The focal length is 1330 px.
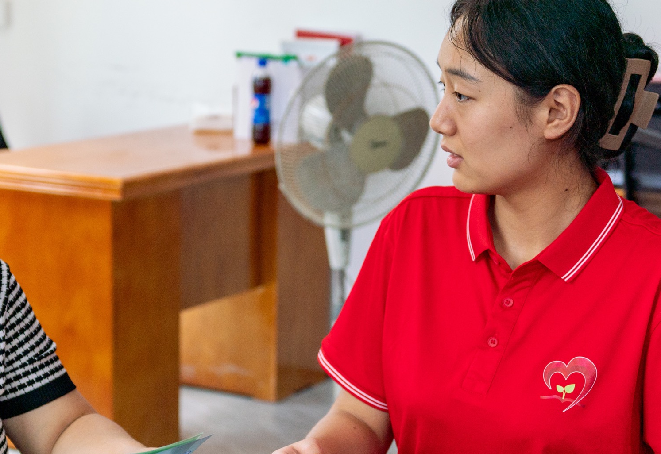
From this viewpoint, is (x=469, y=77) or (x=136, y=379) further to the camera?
(x=136, y=379)

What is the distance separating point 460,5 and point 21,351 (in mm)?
729

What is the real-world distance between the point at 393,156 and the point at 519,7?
76.1 inches

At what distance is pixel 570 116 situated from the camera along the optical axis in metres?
1.70

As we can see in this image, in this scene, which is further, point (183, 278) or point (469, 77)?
point (183, 278)

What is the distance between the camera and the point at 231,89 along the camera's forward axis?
498 cm

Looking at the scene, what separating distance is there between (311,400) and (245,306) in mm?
394

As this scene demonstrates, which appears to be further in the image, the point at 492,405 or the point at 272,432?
the point at 272,432

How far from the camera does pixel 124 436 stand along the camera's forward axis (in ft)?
5.59

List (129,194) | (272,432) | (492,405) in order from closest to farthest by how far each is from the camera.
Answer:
(492,405) → (129,194) → (272,432)

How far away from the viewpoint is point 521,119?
170cm

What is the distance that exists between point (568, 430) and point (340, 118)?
77.4 inches

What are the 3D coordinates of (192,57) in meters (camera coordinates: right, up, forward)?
(-0.52, 0.63, 5.00)

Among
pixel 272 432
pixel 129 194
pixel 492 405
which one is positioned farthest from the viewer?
pixel 272 432

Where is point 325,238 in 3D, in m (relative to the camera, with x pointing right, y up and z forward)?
(-0.02, -0.04, 4.59)

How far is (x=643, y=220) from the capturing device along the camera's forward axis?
172 centimetres

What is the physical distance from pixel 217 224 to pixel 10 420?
2.36 meters

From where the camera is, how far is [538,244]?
5.74 feet

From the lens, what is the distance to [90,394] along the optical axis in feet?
11.7

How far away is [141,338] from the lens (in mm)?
3648

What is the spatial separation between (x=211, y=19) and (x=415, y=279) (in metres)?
3.33

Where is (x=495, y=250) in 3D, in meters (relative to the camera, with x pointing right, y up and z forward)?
(0.21, -0.03, 1.76)

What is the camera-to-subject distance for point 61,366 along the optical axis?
70.1 inches
